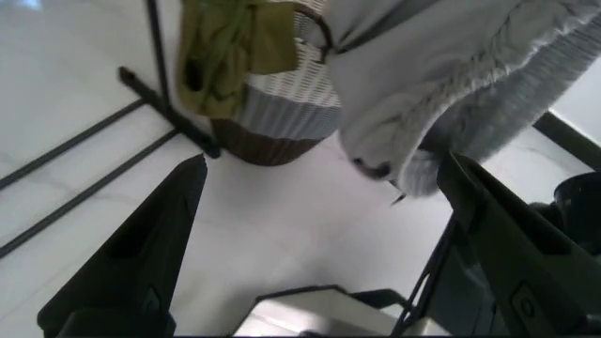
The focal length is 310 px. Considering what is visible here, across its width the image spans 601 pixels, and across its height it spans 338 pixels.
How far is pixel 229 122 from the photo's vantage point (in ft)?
2.528

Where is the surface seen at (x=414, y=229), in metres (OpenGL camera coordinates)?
(0.364, -0.191, -0.976)

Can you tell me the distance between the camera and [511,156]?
1.324 metres

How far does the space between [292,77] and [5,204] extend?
70.7 centimetres

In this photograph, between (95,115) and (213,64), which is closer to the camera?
(213,64)

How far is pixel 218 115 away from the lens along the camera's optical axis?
627 mm

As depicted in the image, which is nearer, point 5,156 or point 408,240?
point 5,156

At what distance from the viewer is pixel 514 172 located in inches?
50.52

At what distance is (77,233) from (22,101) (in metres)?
0.405

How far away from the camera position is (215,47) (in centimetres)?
49.6

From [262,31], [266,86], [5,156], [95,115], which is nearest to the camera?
[262,31]

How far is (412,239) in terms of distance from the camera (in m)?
0.959

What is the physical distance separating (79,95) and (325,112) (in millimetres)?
703

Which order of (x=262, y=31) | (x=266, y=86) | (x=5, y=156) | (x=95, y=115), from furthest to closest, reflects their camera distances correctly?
(x=95, y=115) → (x=5, y=156) → (x=266, y=86) → (x=262, y=31)

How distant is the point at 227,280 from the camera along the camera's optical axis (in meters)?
0.743

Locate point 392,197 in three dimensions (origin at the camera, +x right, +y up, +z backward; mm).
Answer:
(299, -92, -1002)

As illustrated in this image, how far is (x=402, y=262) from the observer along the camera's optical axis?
35.86 inches

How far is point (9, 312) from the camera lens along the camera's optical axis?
60.0cm

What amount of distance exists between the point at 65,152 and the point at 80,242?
9.64 inches

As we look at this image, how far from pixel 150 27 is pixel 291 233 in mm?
600

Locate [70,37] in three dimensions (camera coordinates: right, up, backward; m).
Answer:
(-0.708, 0.409, -0.925)

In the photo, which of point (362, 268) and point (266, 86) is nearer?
point (266, 86)

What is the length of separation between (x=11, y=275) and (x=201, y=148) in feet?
1.619
